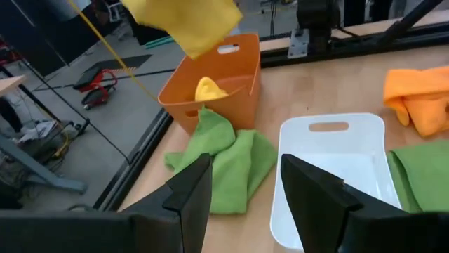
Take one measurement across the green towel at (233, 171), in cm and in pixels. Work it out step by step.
Real size: about 15.2 cm
Opposite edges: (191, 138), (256, 189)
Size in pixels = sqrt((256 - 191)^2 + (189 - 138)^2) = 83 px
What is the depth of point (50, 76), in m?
5.052
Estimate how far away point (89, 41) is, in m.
5.676
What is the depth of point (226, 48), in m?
0.630
